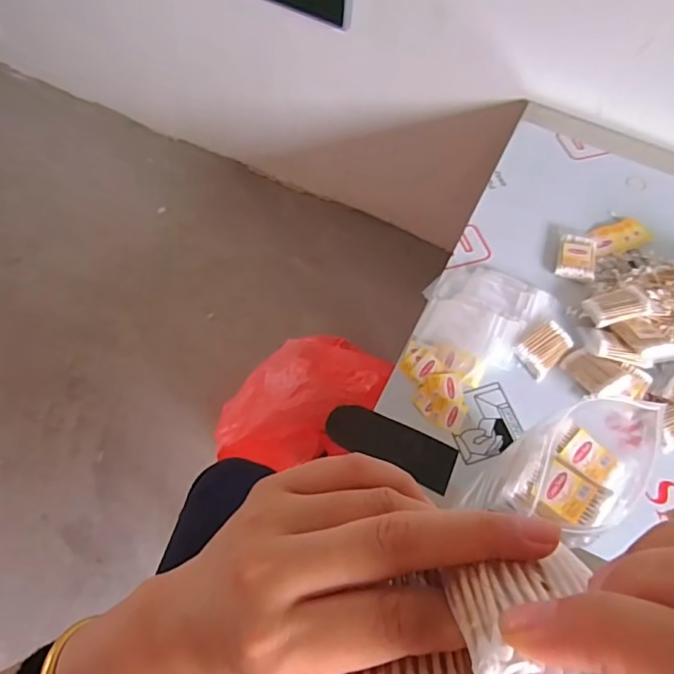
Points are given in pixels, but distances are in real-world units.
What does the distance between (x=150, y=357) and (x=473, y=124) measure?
0.86 m

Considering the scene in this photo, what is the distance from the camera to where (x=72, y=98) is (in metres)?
1.75

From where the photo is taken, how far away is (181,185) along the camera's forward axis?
1.51 metres

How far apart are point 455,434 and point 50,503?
32.77 inches

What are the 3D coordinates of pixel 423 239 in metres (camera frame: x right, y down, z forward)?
(0.221, -0.244, 1.376)

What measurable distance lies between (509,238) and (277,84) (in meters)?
0.80

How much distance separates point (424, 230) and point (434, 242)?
0.04 meters

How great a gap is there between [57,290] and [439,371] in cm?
101.6

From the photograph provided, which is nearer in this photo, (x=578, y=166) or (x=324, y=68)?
(x=578, y=166)

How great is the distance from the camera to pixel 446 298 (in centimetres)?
77.2

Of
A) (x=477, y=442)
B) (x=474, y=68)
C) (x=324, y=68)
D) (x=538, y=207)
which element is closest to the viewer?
(x=477, y=442)

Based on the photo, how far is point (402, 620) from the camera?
5.93 inches

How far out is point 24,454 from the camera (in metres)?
1.10

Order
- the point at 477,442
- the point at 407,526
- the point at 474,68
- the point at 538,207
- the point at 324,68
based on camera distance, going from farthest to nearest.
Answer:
the point at 324,68 → the point at 474,68 → the point at 538,207 → the point at 477,442 → the point at 407,526

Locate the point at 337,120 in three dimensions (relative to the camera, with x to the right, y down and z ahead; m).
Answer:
(0.005, -0.529, 1.365)

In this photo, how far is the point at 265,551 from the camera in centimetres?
17.2

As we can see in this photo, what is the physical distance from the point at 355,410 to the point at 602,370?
329 millimetres

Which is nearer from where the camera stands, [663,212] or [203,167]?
[663,212]

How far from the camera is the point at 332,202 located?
149.4 cm

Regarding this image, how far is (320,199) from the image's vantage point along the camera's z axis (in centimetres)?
150.8

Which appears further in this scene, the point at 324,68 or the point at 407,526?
the point at 324,68

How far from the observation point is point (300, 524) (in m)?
0.18

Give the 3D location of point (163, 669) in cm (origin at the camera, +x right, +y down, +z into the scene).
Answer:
(-6.8, 13.1, 20.5)
